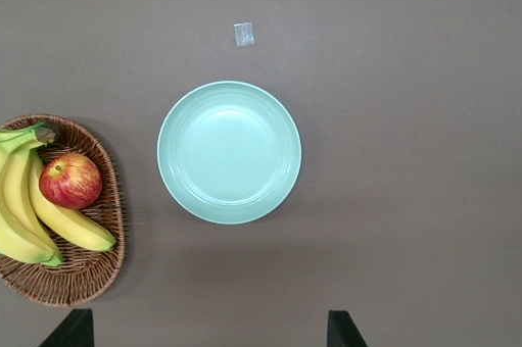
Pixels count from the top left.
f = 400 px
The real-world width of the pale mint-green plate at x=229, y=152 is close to 198 mm.
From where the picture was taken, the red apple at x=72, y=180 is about 522 mm away.
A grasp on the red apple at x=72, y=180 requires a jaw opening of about 78 mm.
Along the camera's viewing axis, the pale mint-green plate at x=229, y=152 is 563 mm out.
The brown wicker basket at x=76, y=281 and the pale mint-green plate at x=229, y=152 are 301 mm apart.
